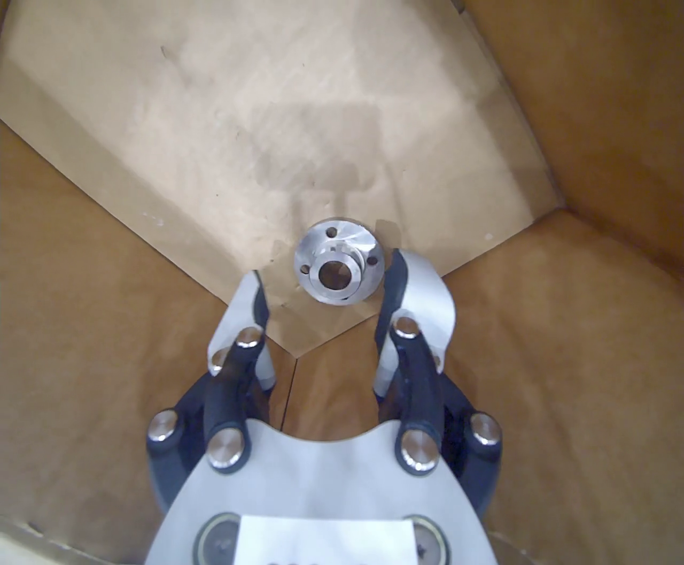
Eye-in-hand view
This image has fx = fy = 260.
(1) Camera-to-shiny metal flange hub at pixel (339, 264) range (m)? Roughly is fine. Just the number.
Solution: 0.15
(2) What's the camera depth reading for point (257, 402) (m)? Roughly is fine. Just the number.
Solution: 0.07
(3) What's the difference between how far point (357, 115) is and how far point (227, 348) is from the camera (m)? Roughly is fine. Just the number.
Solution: 0.04
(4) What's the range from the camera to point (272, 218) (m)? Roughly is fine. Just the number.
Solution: 0.16
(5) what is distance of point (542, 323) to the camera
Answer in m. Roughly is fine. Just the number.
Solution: 0.10
